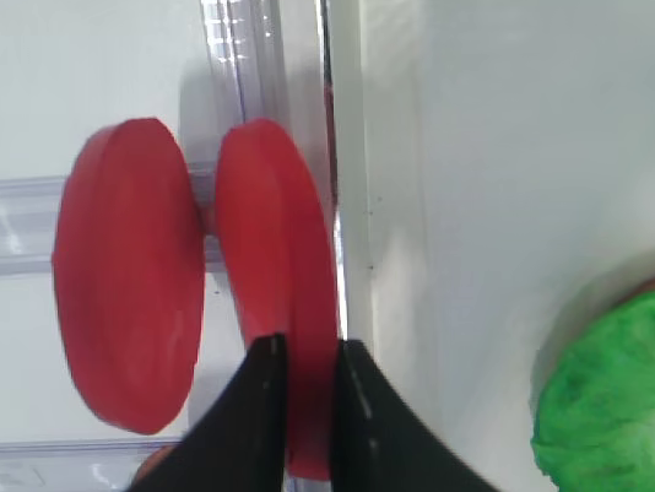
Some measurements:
Query: I'm checking: pixel (494, 298) further than 30 centimetres from the camera?
Result: no
Query: From the camera, how far is pixel (65, 383), in cm? Round it. Spell it out.
Result: twenty-four centimetres
Query: Tell me the distance between the camera and pixel (217, 453). Use cm. Round it. Spell it out.
Result: eight centimetres
Query: Is pixel (75, 113) in excess of 30 centimetres from the lens?
Result: no
Query: How far is pixel (101, 274) from where the picture was taken, in cm? Round it. Spell it out.
Result: twelve centimetres
